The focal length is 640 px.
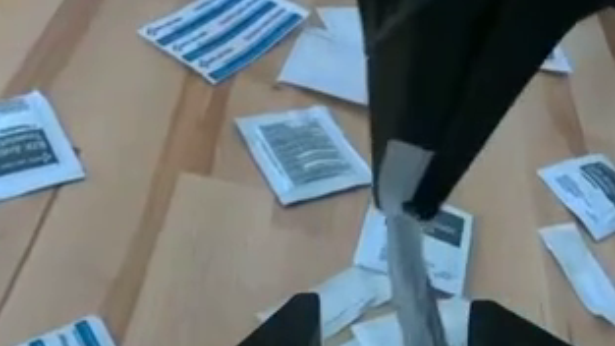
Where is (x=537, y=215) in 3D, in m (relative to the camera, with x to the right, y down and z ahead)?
(0.118, 0.022, 0.320)

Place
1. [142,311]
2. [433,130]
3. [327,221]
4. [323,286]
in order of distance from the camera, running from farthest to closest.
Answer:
[327,221] → [323,286] → [142,311] → [433,130]

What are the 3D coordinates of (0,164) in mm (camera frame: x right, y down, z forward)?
(-125, -3, 269)

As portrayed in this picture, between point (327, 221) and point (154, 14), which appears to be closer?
point (327, 221)

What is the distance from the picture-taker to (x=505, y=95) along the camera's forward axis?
0.396 ft

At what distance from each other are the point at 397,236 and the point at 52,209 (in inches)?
7.08

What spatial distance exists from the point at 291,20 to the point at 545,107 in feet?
0.535

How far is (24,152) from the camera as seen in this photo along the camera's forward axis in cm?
27.5

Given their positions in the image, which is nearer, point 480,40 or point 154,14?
point 480,40

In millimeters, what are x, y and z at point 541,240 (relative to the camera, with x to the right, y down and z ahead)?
(116, 34, 308)

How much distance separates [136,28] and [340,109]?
117 millimetres

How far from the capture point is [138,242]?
0.259 meters

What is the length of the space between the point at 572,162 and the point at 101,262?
0.257 meters

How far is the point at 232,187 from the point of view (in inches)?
11.37

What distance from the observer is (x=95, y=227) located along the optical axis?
25.9 cm

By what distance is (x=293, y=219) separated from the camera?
0.284 m

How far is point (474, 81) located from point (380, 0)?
3.1 centimetres

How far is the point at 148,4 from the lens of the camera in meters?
0.366

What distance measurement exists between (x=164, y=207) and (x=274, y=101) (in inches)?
3.61

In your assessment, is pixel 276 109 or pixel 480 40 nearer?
pixel 480 40

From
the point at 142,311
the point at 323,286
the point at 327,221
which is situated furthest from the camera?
the point at 327,221

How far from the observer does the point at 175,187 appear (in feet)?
0.925

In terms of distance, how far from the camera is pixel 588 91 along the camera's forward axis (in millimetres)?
410
